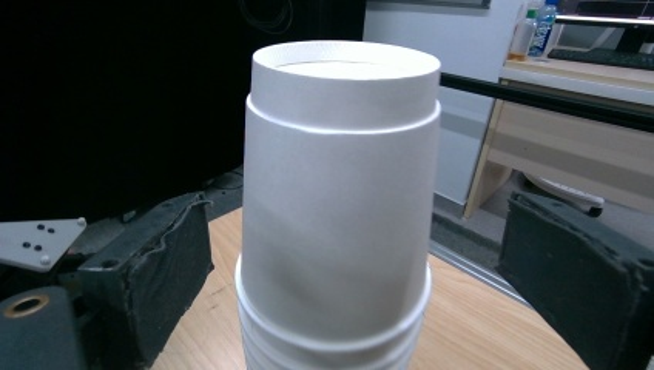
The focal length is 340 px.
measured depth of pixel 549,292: 7.8 centimeters
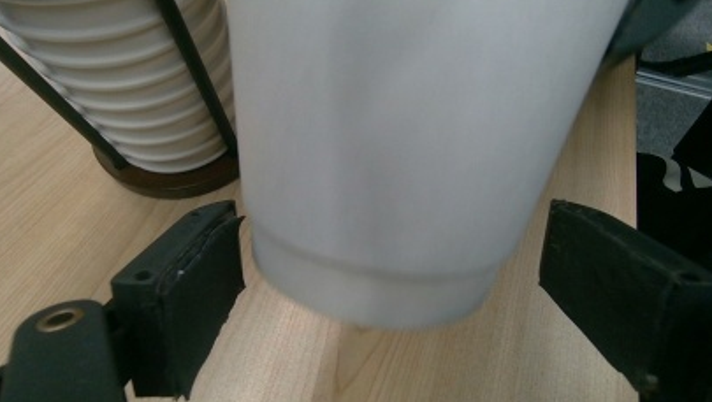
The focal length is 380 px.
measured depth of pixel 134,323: 6.4 centimeters
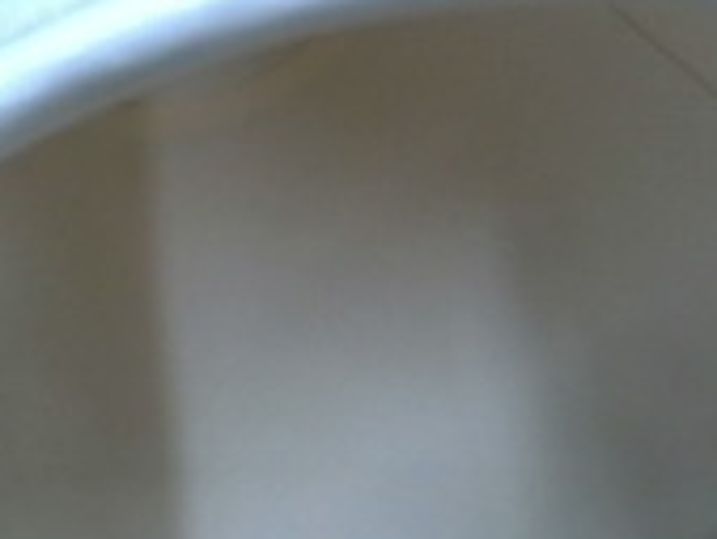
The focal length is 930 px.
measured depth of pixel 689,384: 8.3 centimeters
